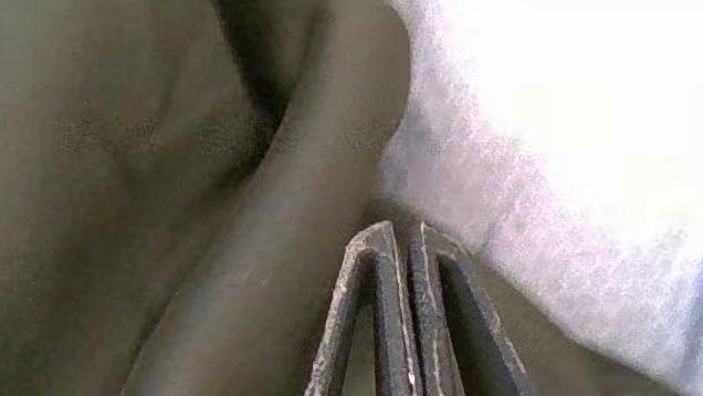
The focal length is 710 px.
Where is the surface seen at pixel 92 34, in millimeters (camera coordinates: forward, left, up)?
(167, 59, 37)

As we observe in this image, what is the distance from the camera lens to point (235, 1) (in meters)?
0.224

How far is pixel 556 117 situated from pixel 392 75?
67mm

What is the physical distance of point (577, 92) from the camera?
0.793 ft

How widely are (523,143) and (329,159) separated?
0.287 ft

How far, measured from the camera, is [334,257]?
0.176 metres

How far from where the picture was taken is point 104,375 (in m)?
0.172

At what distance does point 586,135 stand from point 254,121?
108mm

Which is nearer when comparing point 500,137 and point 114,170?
point 114,170

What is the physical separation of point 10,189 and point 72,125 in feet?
0.065

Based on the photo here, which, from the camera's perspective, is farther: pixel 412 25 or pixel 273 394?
pixel 412 25

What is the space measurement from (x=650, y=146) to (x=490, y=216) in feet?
0.180

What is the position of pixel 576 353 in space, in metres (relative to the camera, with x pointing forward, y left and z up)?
(0.190, -0.060, -0.042)

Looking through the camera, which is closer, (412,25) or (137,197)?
(137,197)

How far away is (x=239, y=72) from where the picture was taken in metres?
0.203

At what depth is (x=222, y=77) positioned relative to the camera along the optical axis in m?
0.197

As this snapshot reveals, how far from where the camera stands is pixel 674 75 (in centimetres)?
23.5

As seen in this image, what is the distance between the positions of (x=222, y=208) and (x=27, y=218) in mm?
54

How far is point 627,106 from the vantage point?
0.237 m

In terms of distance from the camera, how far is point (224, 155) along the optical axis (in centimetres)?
20.2

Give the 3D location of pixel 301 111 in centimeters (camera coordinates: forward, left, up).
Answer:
(19.2, 1.3, 2.2)
